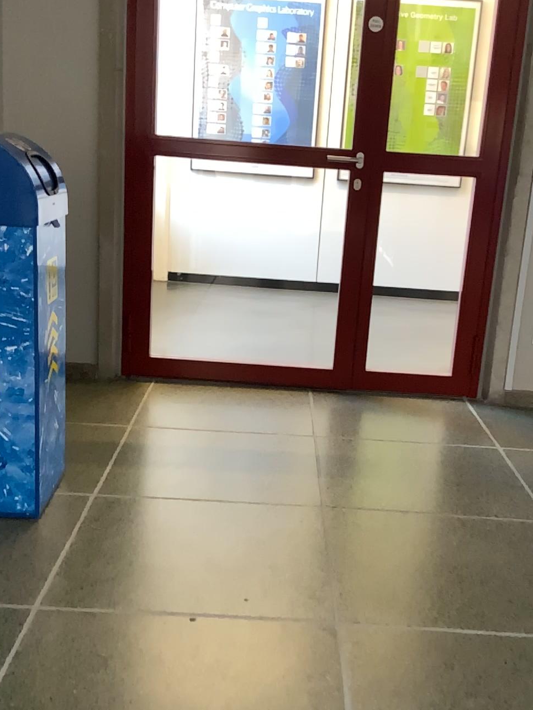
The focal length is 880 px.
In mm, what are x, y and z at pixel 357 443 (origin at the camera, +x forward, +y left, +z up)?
(3390, -350, -341)

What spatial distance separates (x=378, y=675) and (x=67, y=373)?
237 cm

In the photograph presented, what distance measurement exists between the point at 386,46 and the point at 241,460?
190cm

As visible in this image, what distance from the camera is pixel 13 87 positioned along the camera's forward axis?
3.73 metres

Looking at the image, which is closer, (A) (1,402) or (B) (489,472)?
(A) (1,402)

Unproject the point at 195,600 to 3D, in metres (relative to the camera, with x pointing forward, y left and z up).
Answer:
(2.19, 0.17, -0.61)

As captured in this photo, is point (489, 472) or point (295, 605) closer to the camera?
point (295, 605)

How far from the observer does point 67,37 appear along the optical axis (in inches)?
147

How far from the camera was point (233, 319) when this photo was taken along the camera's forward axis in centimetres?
474

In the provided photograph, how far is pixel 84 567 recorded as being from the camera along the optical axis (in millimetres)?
2321

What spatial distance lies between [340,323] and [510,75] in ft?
4.25

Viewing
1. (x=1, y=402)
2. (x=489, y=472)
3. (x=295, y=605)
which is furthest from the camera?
(x=489, y=472)

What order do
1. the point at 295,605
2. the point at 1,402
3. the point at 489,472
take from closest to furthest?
the point at 295,605 < the point at 1,402 < the point at 489,472

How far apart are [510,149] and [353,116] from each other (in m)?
0.70

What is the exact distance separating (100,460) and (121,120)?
1.55 meters

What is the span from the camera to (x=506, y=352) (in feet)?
13.1

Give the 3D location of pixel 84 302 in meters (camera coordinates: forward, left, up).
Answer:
(3.98, 0.81, 0.23)

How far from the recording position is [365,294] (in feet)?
13.3

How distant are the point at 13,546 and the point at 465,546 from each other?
4.17ft

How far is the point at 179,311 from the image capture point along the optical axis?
484cm

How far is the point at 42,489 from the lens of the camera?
2673 mm

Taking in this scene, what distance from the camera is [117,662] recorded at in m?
1.91
